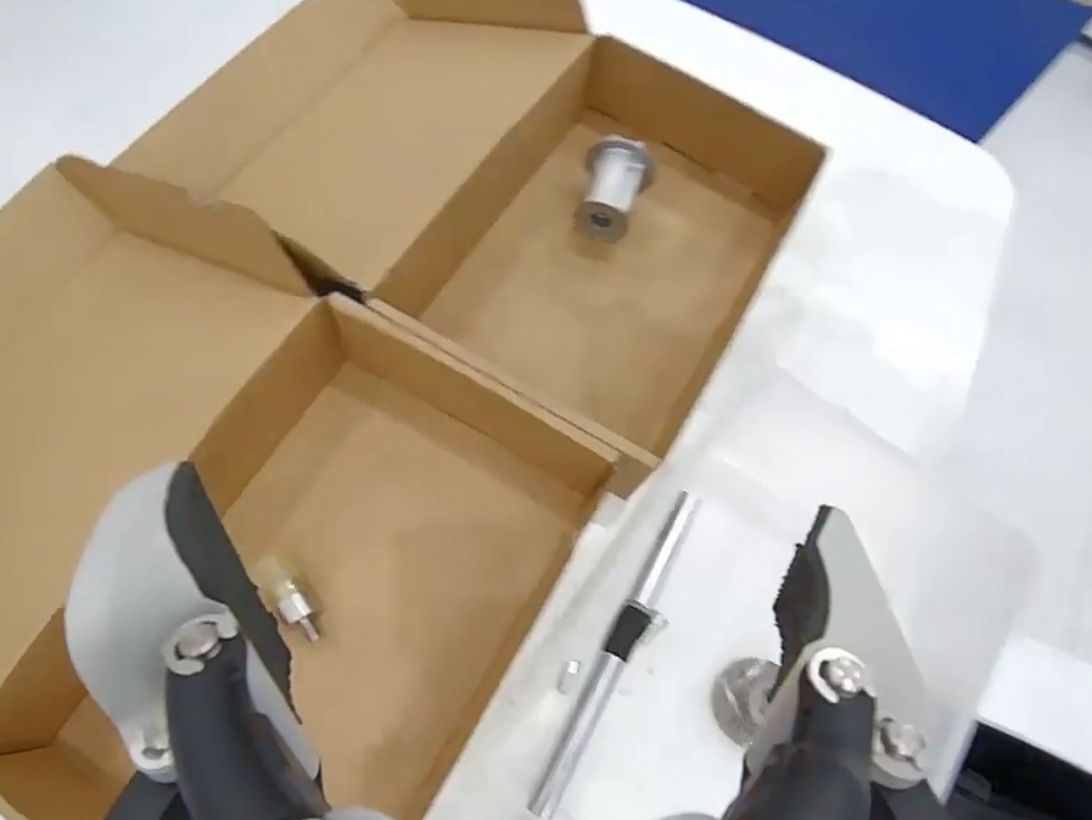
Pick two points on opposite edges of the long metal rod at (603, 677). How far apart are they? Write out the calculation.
True span: about 22.7 cm
Edges: (536, 814), (693, 496)
Span in the image = sqrt((693 - 536)^2 + (814 - 496)^2) = 355 px
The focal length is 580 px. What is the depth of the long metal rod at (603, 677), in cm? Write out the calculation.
Distance from the camera = focal length * true span / span in the image = 580 * 22.7 / 355 = 37.1 cm
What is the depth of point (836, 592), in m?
0.10
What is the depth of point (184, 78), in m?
1.33
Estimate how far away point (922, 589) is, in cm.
40.4
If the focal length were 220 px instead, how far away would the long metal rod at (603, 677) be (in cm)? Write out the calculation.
Distance from the camera = focal length * true span / span in the image = 220 * 22.7 / 355 = 14.1 cm
